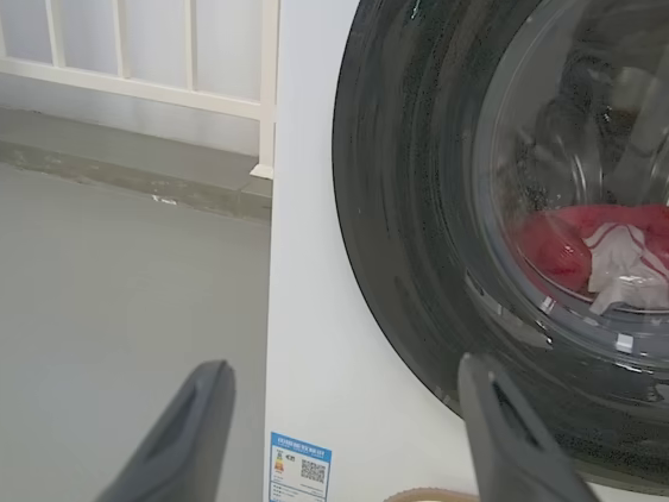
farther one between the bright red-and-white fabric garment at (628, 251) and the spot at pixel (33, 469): spot at pixel (33, 469)
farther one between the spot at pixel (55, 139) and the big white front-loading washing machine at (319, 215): spot at pixel (55, 139)
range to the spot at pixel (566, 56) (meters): 0.388
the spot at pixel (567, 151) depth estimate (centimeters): 45.0
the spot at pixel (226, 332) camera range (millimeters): 913
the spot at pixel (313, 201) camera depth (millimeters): 440
